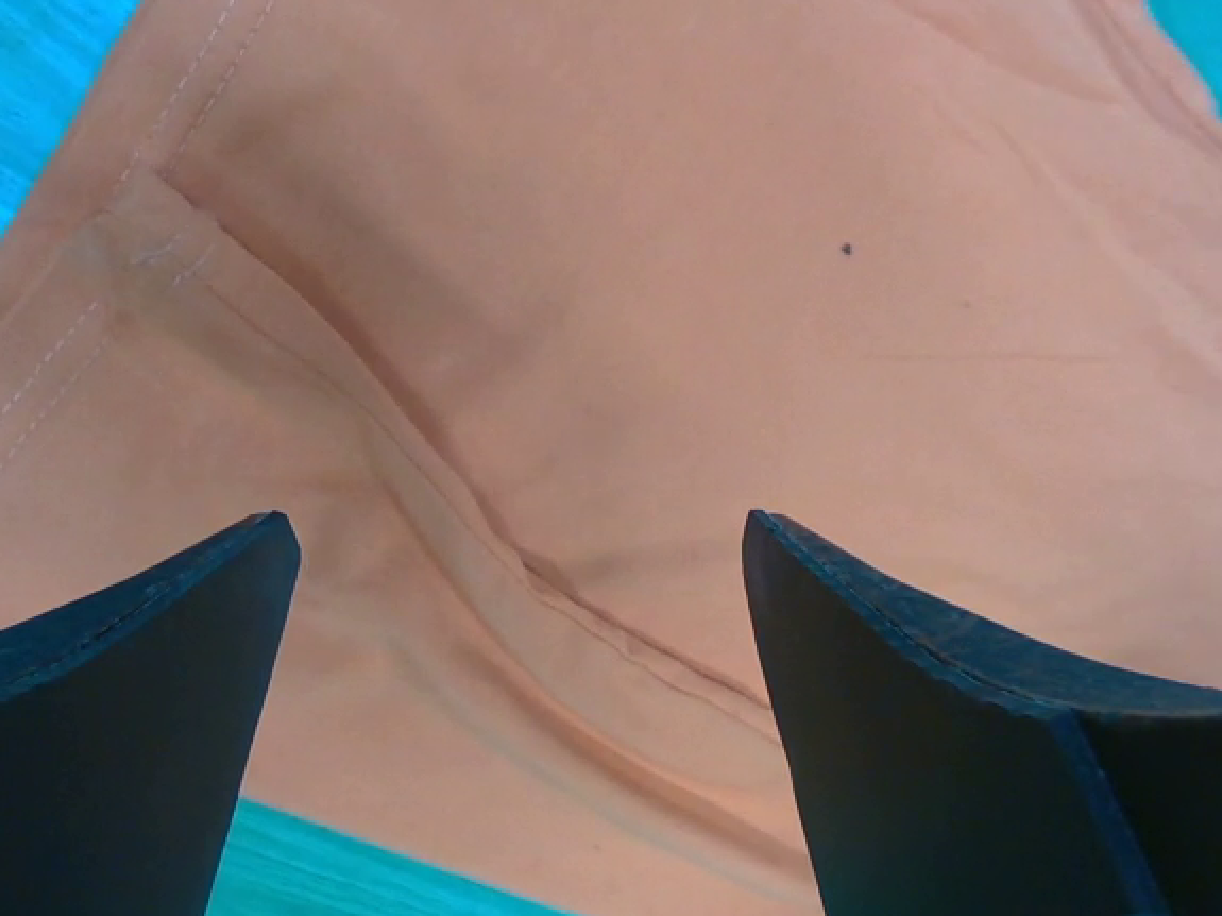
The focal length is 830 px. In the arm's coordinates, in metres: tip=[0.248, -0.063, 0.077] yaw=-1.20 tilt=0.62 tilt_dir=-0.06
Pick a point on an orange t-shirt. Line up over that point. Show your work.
Orange t-shirt: pixel (715, 239)
Where the gripper would land: (453, 426)
Offset right in the image ≈ 0.069 m
Offset up in the image ≈ 0.044 m
Image right, in the arm's axes = (cos(yaw), sin(yaw)) = (cos(-1.20), sin(-1.20)) = (0.362, -0.932)
Image up, in the arm's axes = (-sin(yaw), cos(yaw)) = (0.932, 0.362)
Move = offset right × image right + offset up × image up = 0.069 × (0.362, -0.932) + 0.044 × (0.932, 0.362) = (0.066, -0.048) m
New position = tip + move = (0.248, -0.063) + (0.066, -0.048) = (0.314, -0.111) m
Length of the move = √(0.066² + (-0.048)²) = 0.082 m
Lined up before the move (within 0.02 m)? 0.082 ≥ 0.02, so no
